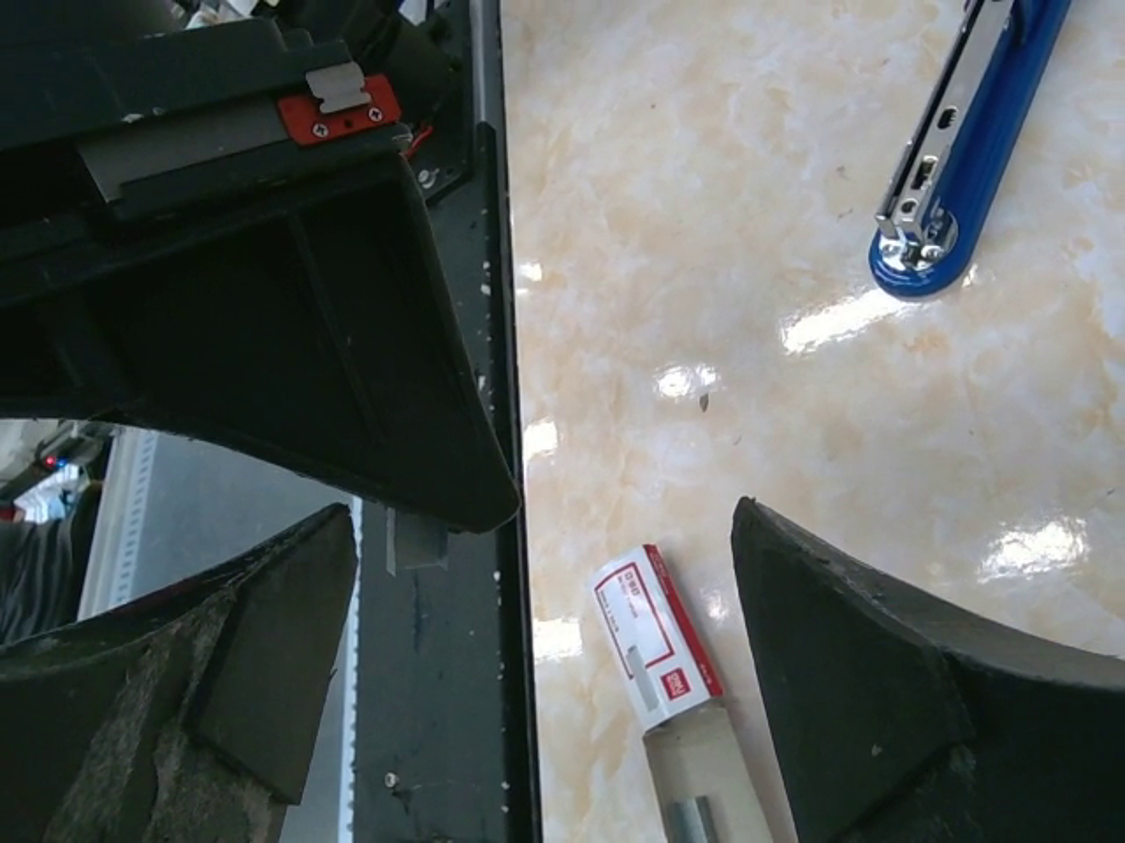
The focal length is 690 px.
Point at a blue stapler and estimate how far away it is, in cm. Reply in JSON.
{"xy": [936, 206], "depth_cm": 25.6}
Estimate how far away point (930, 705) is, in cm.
7.3
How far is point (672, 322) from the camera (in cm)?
34.6
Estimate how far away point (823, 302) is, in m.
0.30
